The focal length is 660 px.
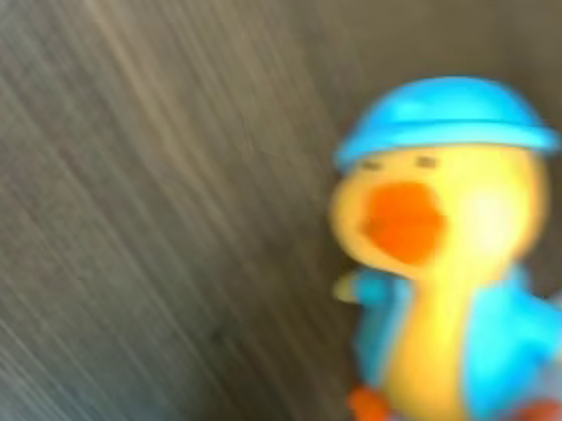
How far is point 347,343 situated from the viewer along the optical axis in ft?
0.696

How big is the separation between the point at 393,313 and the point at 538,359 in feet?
0.136

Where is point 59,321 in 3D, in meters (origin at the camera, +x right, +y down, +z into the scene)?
(-0.062, 0.032, 0.193)

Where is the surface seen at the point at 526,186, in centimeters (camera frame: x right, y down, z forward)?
(5.7, -0.6, 14.7)

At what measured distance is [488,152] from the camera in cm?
14.6

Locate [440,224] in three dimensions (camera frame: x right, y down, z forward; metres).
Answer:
(0.037, 0.003, 0.147)

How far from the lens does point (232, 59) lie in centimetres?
17.5

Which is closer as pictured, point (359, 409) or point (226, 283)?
point (226, 283)

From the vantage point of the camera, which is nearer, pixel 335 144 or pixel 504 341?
pixel 504 341

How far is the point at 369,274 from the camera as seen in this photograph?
0.615 ft

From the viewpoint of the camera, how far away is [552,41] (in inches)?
7.37

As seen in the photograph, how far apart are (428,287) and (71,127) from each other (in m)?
0.099

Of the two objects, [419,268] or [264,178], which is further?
[264,178]

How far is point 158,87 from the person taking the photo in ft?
0.574

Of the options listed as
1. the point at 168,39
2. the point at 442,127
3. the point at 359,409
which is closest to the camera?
the point at 442,127

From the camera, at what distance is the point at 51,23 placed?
0.166 meters

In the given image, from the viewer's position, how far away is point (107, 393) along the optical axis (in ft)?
0.670

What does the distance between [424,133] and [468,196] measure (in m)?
0.018

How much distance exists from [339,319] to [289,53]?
8.4cm

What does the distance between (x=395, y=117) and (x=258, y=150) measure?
0.045 m

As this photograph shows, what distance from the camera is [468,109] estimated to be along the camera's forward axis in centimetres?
15.0

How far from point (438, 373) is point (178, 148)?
3.61 inches

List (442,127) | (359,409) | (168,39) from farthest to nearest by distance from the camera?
(359,409)
(168,39)
(442,127)
